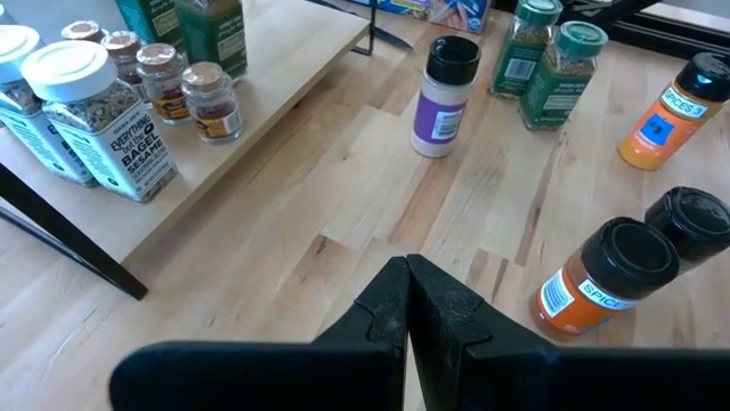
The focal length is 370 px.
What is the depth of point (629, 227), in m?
0.219
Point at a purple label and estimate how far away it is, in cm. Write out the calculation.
Location: (438, 120)
Edges: (415, 114), (458, 125)
Size in pixels = √((458 − 415)² + (125 − 114)²) = 44 px
Physical size ≈ 4.4 cm
Distance from the camera = focal length × physical size ÷ size in pixels = 370 × 4.4 ÷ 44 = 37.0 cm
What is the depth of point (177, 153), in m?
0.318
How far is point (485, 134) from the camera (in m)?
0.422
